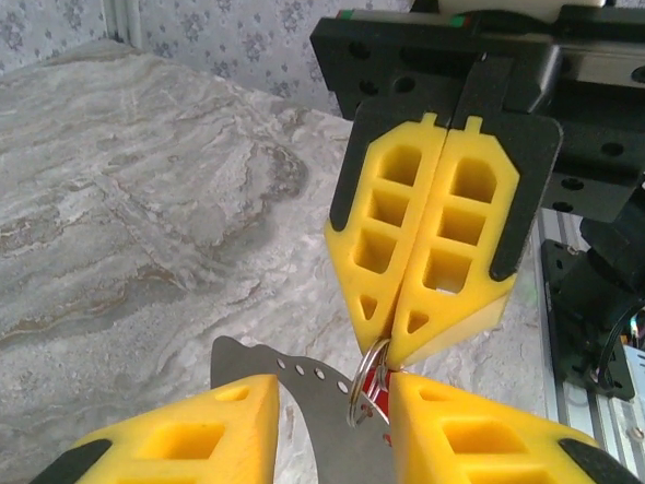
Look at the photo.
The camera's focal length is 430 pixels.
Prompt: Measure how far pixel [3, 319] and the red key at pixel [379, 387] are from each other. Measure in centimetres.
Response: 32.9cm

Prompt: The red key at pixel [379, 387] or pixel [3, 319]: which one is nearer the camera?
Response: the red key at pixel [379, 387]

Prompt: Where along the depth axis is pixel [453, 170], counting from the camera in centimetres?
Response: 10.7cm

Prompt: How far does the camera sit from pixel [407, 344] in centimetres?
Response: 10.8cm

